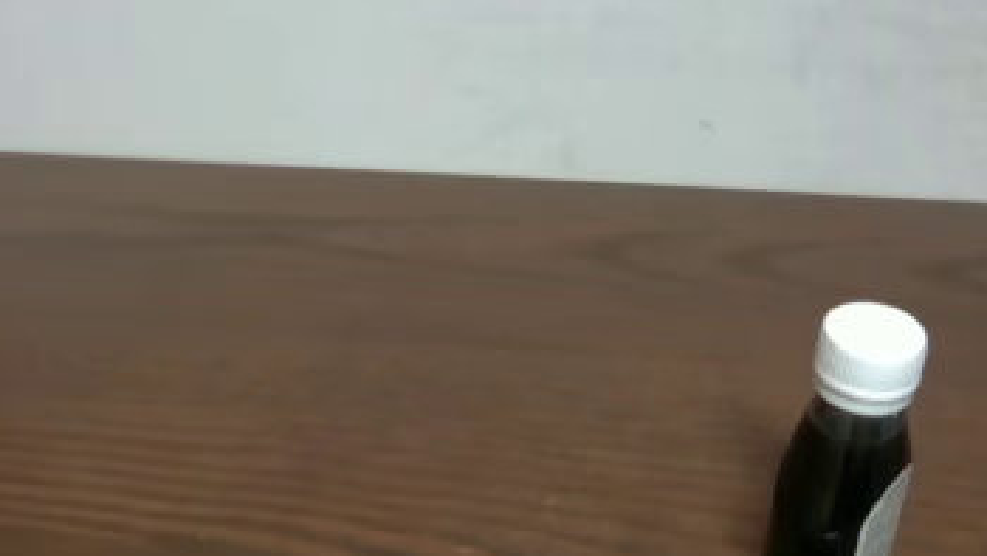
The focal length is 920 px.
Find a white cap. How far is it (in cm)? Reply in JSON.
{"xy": [872, 340], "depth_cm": 25.6}
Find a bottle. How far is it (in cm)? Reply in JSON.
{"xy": [847, 461], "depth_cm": 26.7}
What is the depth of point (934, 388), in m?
0.42
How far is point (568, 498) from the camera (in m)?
0.36
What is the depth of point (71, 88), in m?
0.61
